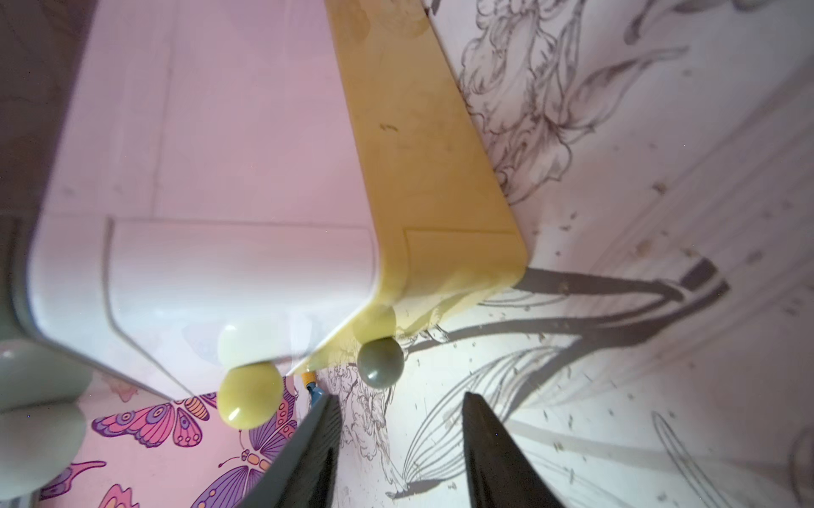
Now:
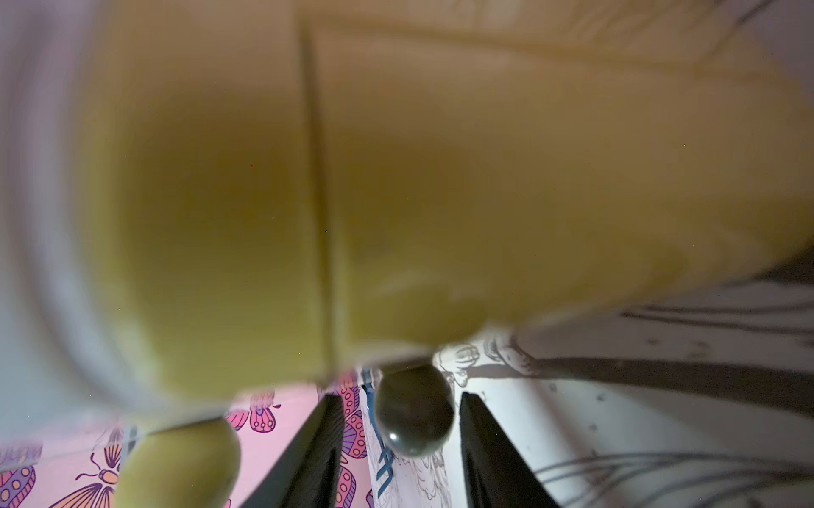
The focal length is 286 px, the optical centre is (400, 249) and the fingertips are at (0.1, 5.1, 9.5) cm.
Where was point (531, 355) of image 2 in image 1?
[445, 331]
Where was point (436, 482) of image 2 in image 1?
[377, 442]
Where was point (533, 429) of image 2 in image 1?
[444, 372]
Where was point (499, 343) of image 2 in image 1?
[429, 327]
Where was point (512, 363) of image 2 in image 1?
[436, 337]
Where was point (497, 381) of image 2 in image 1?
[426, 350]
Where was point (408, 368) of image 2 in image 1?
[381, 336]
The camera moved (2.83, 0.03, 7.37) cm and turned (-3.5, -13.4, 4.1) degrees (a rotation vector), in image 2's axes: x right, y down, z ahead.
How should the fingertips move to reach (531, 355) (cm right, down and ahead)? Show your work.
Same point in image 1: (445, 331)
Lens distortion: small
Corrected for the turn = (445, 331) rotated by (3.5, 13.4, -4.1) degrees = (522, 311)
Parallax in y = 311 - 355 = -44 px
Pixels from centre = 311 - 249 = 62 px
Depth = (focal length * move down - pixels from centre * move ahead) / parallax = (286 * 0.03 - 62 * 7.37) / (-44) = (8.58 - 456.94) / (-44) = -448.36 / (-44) = 10.2 cm
Right of the camera ~ 4.7 cm
Down from the camera ~ 3.6 cm
Offset = (right, down, depth) - fingertips = (4.7, 3.6, 10.2) - (0.1, 5.1, 9.5) = (4.6, -1.5, 0.7) cm
Would closing now pinch that exact spot? maybe
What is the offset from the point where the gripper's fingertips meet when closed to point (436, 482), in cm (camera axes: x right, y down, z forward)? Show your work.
Same point in image 1: (377, 442)
Lens distortion: small
Corrected for the turn = (377, 442) rotated by (3.5, 13.4, -4.1) degrees = (457, 419)
Parallax in y = 419 - 482 = -63 px
Pixels from centre = 419 - 249 = 170 px
Depth = (focal length * move down - pixels from centre * move ahead) / parallax = (286 * 0.03 - 170 * 7.37) / (-63) = (8.58 - 1252.9) / (-63) = -1244.32 / (-63) = 19.8 cm
Right of the camera ~ 2.5 cm
Down from the camera ~ 15.1 cm
Offset = (right, down, depth) - fingertips = (2.5, 15.1, 19.8) - (0.1, 5.1, 9.5) = (2.4, 10.0, 10.3) cm
Would closing now pinch that exact spot? no
